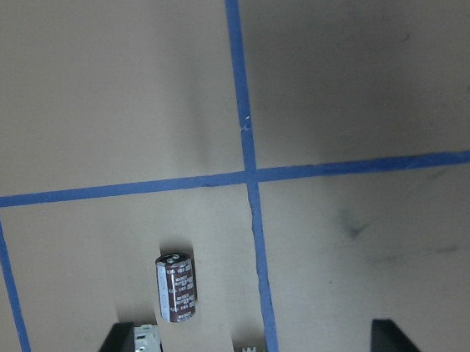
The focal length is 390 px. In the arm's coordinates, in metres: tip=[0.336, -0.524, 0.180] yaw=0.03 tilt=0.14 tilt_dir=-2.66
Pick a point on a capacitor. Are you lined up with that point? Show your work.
Capacitor: pixel (176, 286)
Where the gripper would land: (260, 224)
Gap right in the picture ≈ -0.066 m
Gap up in the picture ≈ -0.046 m
Picture right, in the arm's axes = (cos(yaw), sin(yaw)) = (cos(0.03), sin(0.03)) = (1.000, 0.030)
Picture up, in the arm's axes = (-sin(yaw), cos(yaw)) = (-0.030, 1.000)
Move = gap right × picture right + gap up × picture up = -0.066 × (1.000, 0.030) + (-0.046) × (-0.030, 1.000) = (-0.065, -0.048) m
New position = tip + move = (0.336, -0.524) + (-0.065, -0.048) = (0.271, -0.572) m
Distance to move = √((-0.065)² + (-0.048)²) = 0.081 m
Lined up (within 0.02 m)? 0.081 ≥ 0.02, so no
